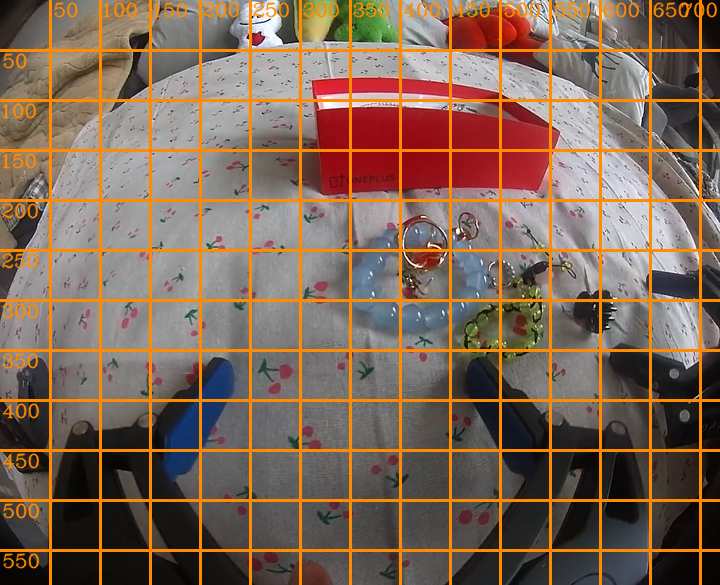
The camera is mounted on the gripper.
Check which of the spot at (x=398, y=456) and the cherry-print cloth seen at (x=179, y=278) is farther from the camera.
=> The cherry-print cloth seen at (x=179, y=278)
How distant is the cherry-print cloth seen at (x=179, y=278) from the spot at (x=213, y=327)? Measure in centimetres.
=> 4.1 centimeters
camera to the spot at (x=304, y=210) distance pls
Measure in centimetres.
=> 15.9 centimeters
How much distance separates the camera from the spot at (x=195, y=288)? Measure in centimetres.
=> 13.0 centimeters
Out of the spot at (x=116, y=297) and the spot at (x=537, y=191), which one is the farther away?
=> The spot at (x=537, y=191)
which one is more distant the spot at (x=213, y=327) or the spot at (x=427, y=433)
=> The spot at (x=213, y=327)
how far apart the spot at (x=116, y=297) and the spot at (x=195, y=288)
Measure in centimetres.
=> 6.3 centimeters
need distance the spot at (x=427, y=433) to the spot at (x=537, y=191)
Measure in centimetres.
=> 20.3 centimeters
